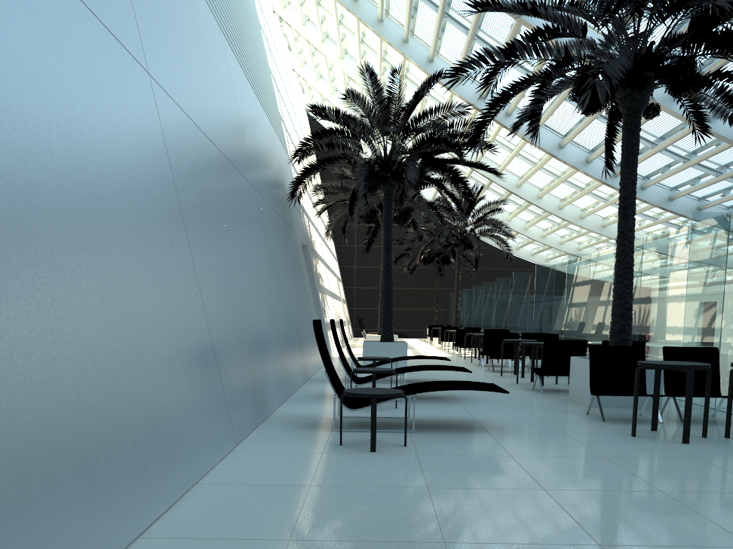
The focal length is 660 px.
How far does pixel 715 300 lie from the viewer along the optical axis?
29.3 ft

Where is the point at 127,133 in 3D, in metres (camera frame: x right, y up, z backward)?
(-1.70, 0.98, -4.97)

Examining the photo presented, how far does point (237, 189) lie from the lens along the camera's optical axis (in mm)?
9257

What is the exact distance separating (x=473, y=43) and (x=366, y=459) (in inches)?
650

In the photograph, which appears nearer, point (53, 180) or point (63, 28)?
point (53, 180)

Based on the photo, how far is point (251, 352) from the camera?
296 inches

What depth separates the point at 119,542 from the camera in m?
3.07

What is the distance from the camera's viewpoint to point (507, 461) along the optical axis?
17.4 feet

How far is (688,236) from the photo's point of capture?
10.1 m

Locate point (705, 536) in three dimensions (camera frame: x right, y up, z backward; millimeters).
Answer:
(1880, -1434, -3427)

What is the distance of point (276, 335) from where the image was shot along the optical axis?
9627 millimetres

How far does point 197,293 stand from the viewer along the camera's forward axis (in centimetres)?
576

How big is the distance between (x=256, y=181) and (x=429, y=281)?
95.9 feet

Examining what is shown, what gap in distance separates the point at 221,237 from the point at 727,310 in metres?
6.60

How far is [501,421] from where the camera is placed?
7.49m

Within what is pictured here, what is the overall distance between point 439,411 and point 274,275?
13.0 ft

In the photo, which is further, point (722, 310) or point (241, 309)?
point (722, 310)

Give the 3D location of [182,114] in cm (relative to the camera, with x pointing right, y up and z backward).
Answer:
(-182, 155, -695)

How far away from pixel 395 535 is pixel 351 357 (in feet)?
27.9

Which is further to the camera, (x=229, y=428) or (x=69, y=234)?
(x=229, y=428)

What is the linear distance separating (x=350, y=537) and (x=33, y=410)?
5.51 ft

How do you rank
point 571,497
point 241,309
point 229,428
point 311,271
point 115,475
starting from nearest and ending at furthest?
point 115,475
point 571,497
point 229,428
point 241,309
point 311,271

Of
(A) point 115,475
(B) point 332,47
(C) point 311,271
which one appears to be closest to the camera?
(A) point 115,475
